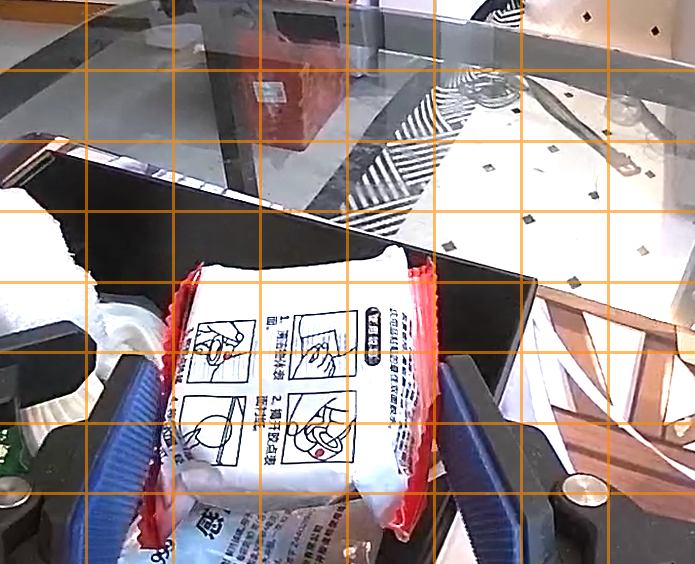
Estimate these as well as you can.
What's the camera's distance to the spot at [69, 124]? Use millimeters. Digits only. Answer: 387
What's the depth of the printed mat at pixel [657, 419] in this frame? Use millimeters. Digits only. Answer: 206
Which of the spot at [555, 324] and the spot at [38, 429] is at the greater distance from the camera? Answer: spot at [555, 324]
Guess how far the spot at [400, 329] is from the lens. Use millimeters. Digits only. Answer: 116
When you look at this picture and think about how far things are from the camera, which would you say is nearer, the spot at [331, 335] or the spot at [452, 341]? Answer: spot at [331, 335]
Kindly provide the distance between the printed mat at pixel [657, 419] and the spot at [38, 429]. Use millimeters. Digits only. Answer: 204
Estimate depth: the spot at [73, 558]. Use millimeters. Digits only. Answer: 66
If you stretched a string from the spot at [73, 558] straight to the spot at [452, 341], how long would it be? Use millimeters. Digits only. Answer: 124
